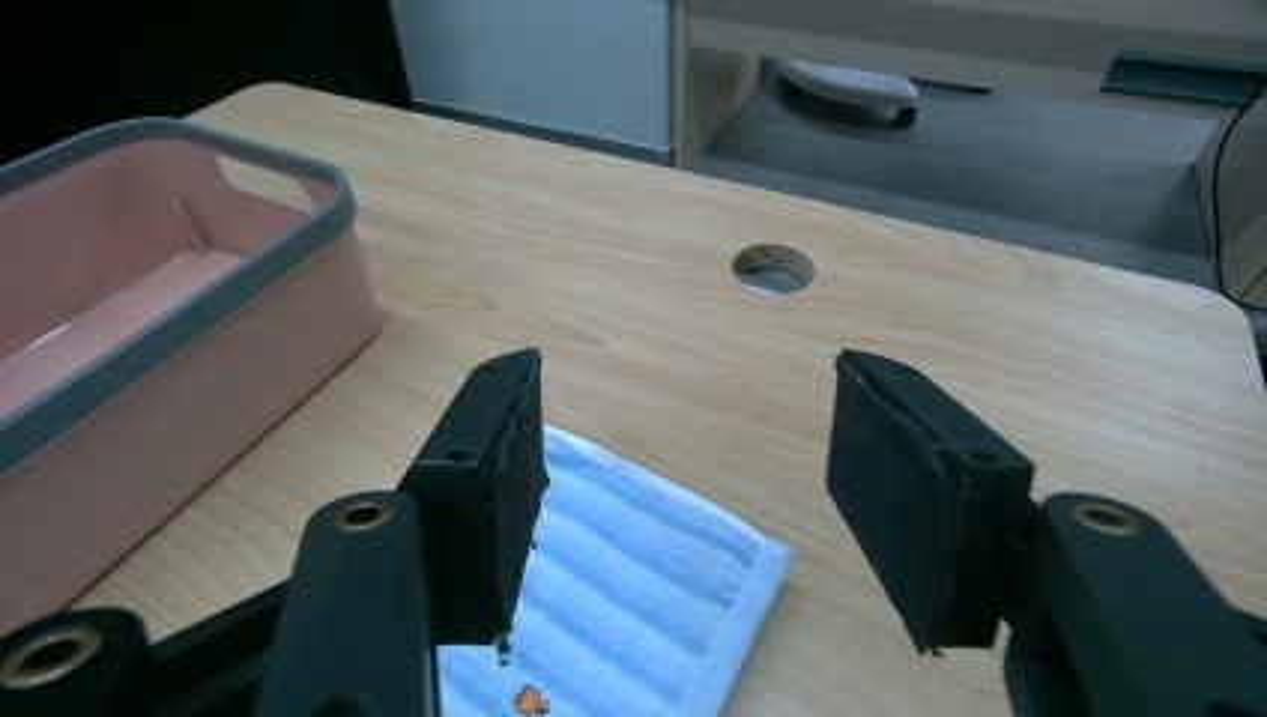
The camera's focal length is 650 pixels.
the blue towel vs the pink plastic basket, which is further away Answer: The pink plastic basket.
